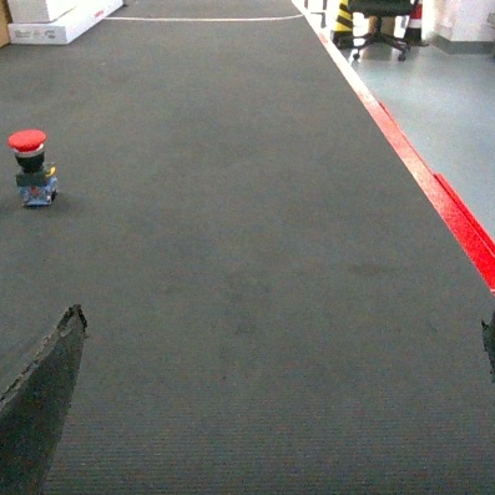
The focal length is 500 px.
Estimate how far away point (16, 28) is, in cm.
116.7
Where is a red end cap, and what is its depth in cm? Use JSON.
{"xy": [24, 141], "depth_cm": 51.9}
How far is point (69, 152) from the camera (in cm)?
68.0
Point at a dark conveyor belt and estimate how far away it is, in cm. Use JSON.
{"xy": [284, 306], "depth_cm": 42.3}
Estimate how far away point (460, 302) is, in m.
0.428
